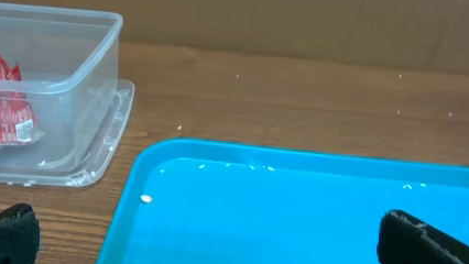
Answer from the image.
The horizontal offset in the image from the tool tip to the red wrapper at pixel (2, 124) is 17.3 cm to the left.
Projected onto the approach axis, the distance from the fingertips to the red wrapper at pixel (2, 124) comes to 18.3 cm.
